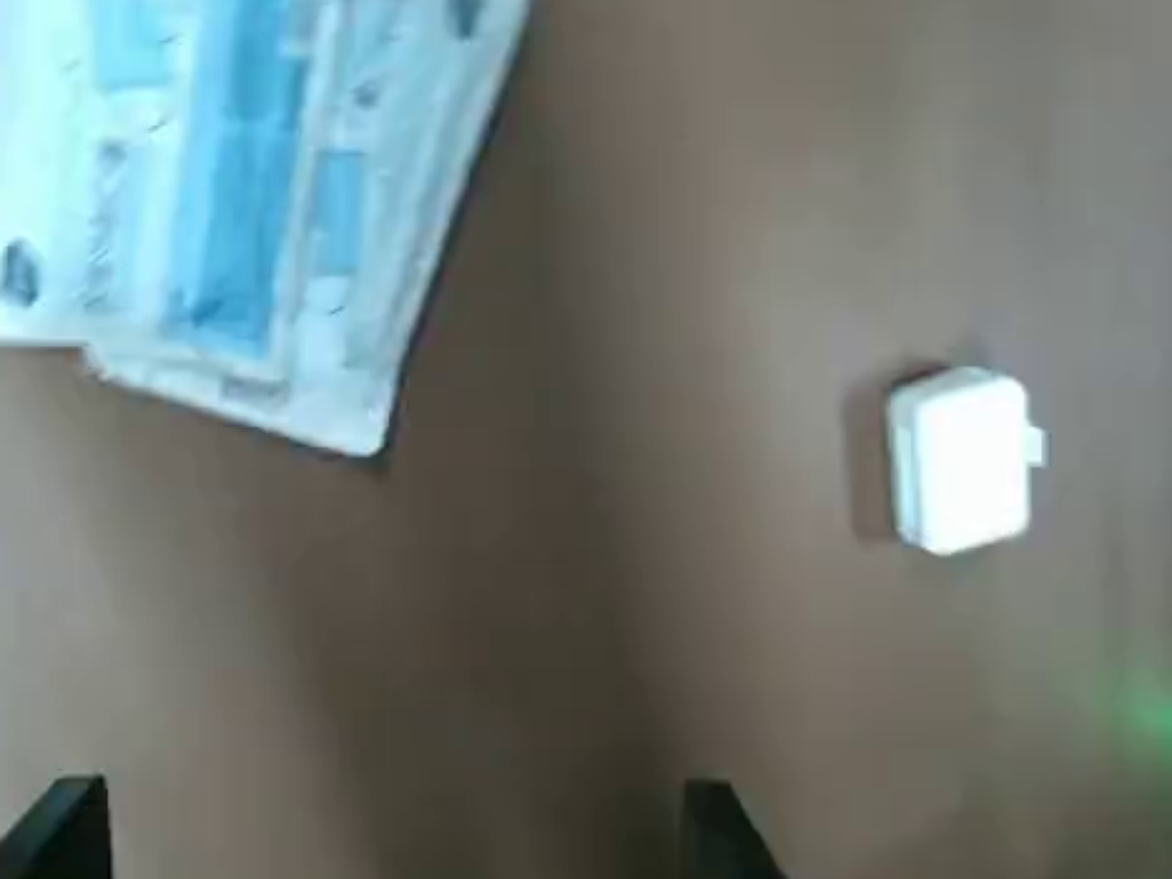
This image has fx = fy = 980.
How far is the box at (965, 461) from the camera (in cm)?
62.6
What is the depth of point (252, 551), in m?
0.494
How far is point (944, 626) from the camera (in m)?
0.692
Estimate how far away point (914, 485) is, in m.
0.614
